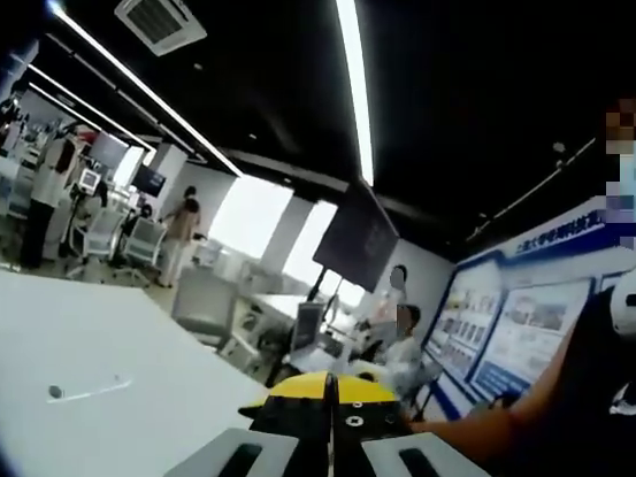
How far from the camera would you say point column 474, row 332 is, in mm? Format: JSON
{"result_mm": 2134}
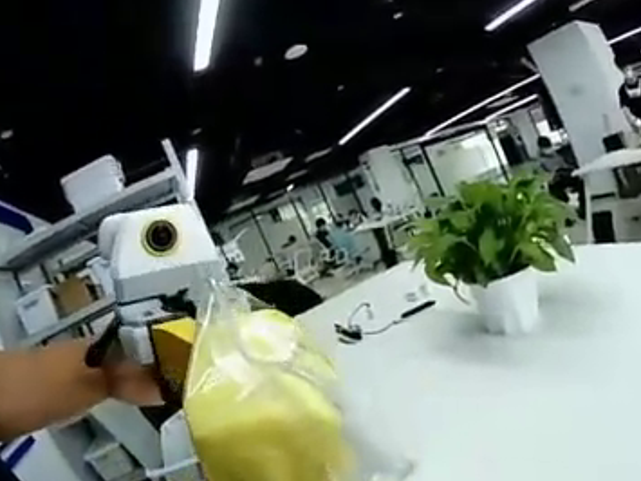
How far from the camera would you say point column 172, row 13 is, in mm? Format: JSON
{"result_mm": 2074}
